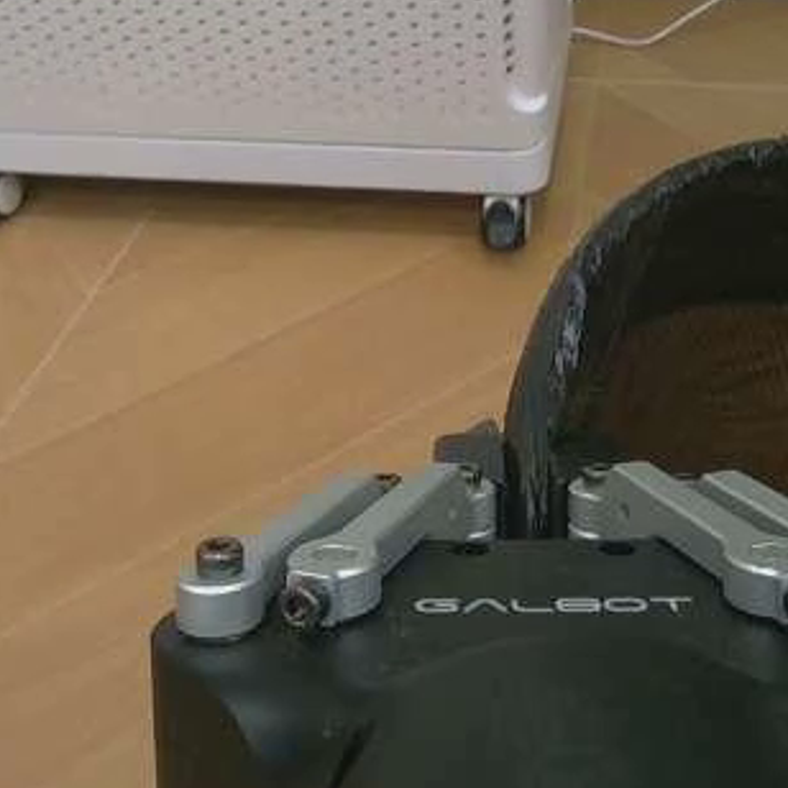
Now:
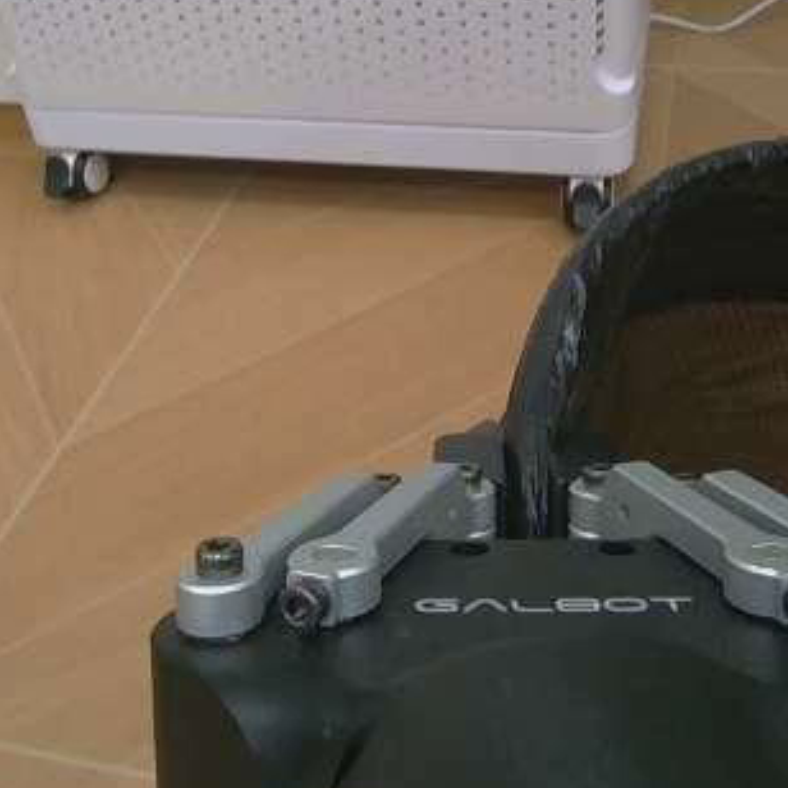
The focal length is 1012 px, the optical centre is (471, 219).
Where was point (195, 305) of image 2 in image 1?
[106, 329]
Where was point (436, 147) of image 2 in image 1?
[350, 165]
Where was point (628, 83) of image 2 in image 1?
[539, 101]
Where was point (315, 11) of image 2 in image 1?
[224, 30]
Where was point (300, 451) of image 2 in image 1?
[208, 478]
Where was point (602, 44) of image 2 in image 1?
[512, 63]
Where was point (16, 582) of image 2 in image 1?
out of view
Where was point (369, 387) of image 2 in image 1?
[280, 411]
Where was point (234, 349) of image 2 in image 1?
[144, 374]
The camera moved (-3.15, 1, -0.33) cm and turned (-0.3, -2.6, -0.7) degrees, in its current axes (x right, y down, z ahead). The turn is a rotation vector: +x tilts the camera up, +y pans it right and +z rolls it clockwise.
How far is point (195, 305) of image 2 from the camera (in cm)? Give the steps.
Match in image 1: (106, 329)
Lens distortion: small
Without the rotation = (106, 329) rotated by (0.3, 2.6, 0.7) degrees = (156, 318)
Disparity in x = 156 − 195 = -39 px
Pixels from centre = 156 − 471 = -315 px
Depth = (focal length × move right − pixels from centre × move ahead) ÷ disparity = (1012 × (-3.15) − (-315) × (-0.33)) ÷ (-39) = (-3187.8 − 103.95) ÷ (-39) = -3291.75 ÷ (-39) = 84.4 cm
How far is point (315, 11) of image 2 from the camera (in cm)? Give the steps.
Match in image 1: (224, 30)
Lens distortion: small
Without the rotation = (224, 30) rotated by (0.3, 2.6, 0.7) degrees = (274, 24)
Disparity in x = 274 − 315 = -41 px
Pixels from centre = 274 − 471 = -197 px
Depth = (focal length × move right − pixels from centre × move ahead) ÷ disparity = (1012 × (-3.15) − (-197) × (-0.33)) ÷ (-41) = (-3187.8 − 65.01) ÷ (-41) = -3252.81 ÷ (-41) = 79.3 cm
